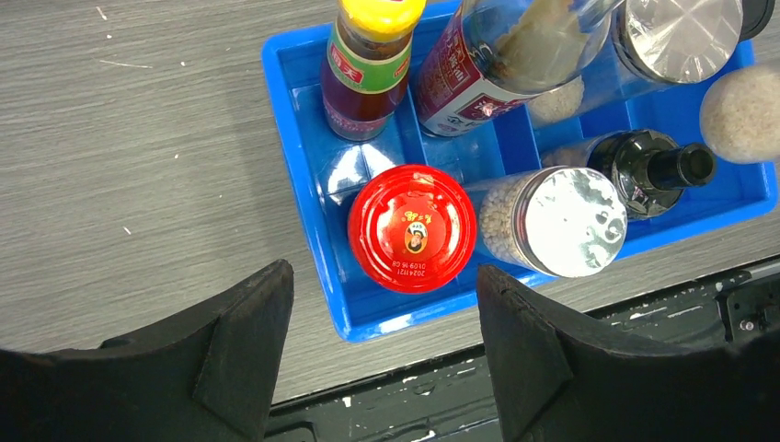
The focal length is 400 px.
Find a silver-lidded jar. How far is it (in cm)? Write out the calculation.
Position in the image: (551, 211)
Endpoints: (540, 170), (559, 275)
Size in the image = sqrt((559 - 540)^2 + (275 - 170)^2) = 107 px
True size ≈ 5.4 cm
Distance from the camera = focal length * true size / size in the image = 400 * 5.4 / 107 = 20.2 cm
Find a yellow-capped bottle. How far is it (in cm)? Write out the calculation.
Position in the image: (364, 71)
Endpoints: (326, 56), (408, 74)
Size in the image = sqrt((408 - 326)^2 + (74 - 56)^2) = 84 px
True size ≈ 4.1 cm
Distance from the camera = focal length * true size / size in the image = 400 * 4.1 / 84 = 19.5 cm
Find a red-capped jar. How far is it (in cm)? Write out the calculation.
Position in the image: (413, 220)
Endpoints: (384, 172), (441, 285)
Size in the image = sqrt((441 - 384)^2 + (285 - 172)^2) = 127 px
True size ≈ 6.4 cm
Distance from the camera = focal length * true size / size in the image = 400 * 6.4 / 127 = 20.2 cm
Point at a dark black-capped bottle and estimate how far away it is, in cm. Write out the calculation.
Position in the image: (651, 166)
Endpoints: (629, 132), (629, 216)
Size in the image = 216 - 132 = 84 px
True size ≈ 5.4 cm
Distance from the camera = focal length * true size / size in the image = 400 * 5.4 / 84 = 25.7 cm
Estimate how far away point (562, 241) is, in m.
0.198
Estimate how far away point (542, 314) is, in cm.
9.2
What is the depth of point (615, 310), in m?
0.380
